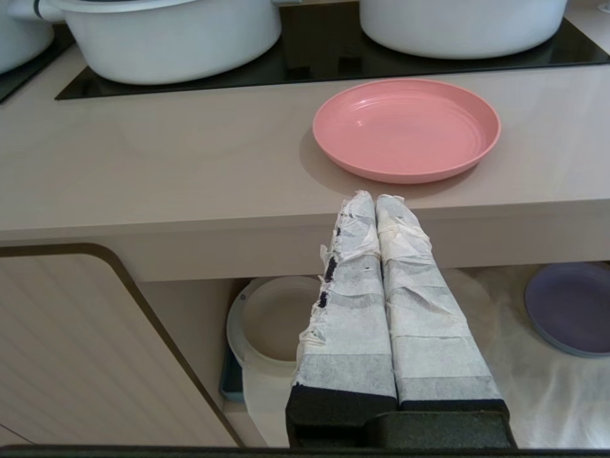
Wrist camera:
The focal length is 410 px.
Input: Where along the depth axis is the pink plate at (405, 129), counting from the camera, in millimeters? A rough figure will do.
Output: 472 mm.
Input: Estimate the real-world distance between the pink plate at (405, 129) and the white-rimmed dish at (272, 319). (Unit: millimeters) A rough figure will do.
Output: 481 mm.
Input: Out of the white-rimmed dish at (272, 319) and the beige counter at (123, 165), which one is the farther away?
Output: The white-rimmed dish.
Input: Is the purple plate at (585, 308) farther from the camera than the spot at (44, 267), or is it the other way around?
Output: The purple plate at (585, 308).
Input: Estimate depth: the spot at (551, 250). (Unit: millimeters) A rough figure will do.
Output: 416 mm.
